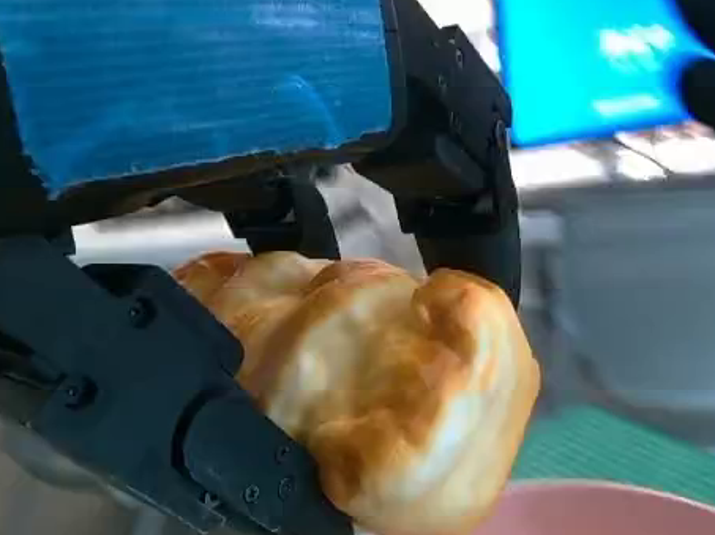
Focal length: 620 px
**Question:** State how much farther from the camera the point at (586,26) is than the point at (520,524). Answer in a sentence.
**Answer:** Along the depth axis, the point at (586,26) lies beyond the point at (520,524) by 88.6 centimetres.

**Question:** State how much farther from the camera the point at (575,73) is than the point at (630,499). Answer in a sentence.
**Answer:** Along the depth axis, the point at (575,73) lies beyond the point at (630,499) by 91.6 centimetres.

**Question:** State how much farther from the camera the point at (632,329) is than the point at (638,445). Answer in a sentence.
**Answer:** Along the depth axis, the point at (632,329) lies beyond the point at (638,445) by 59.9 centimetres.

